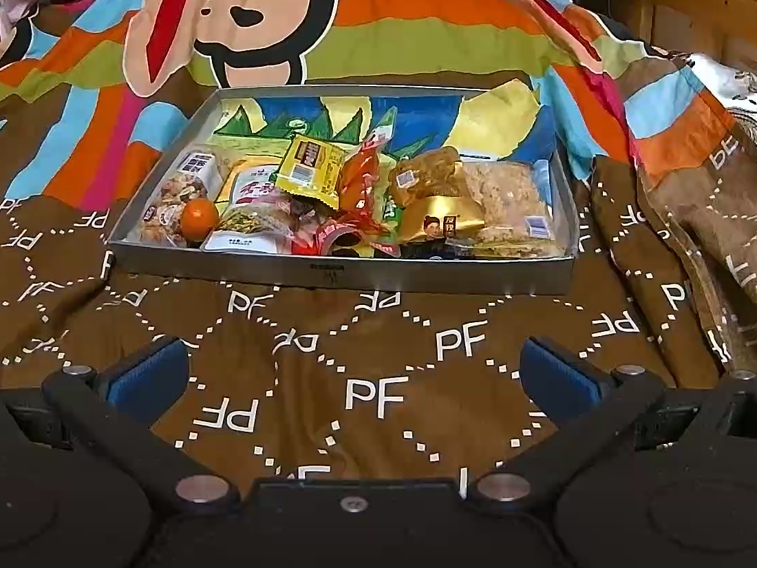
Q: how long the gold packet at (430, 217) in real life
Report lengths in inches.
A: approximately 2.4 in
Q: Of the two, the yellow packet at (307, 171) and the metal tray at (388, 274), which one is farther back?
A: the yellow packet
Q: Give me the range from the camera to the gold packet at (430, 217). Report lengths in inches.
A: approximately 14.1 in
